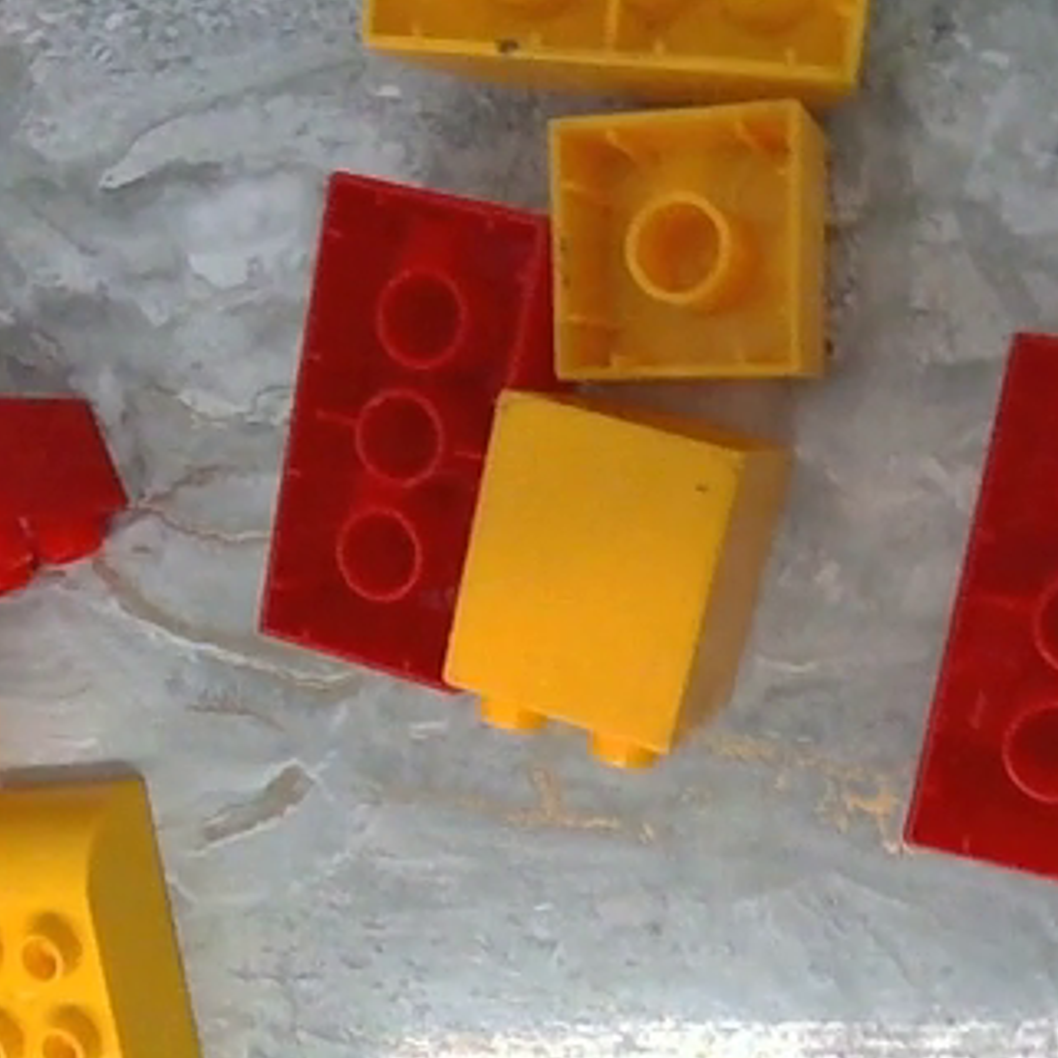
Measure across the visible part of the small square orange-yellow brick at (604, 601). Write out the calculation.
True span ≈ 4.0 cm
Endpoints: (574, 724), (651, 414)
Apparent span = √((651 − 574)² + (724 − 414)²) = 319 px
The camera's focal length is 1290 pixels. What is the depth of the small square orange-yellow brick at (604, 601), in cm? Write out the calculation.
Distance = focal length × true span ÷ apparent span = 1290 × 4.0 ÷ 319 = 16.2 cm
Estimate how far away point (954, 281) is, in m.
0.170
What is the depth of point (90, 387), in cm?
21.0
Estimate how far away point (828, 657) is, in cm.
18.4
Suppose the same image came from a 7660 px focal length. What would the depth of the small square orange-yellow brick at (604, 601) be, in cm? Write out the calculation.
Distance = focal length × true span ÷ apparent span = 7660 × 4.0 ÷ 319 = 96.1 cm
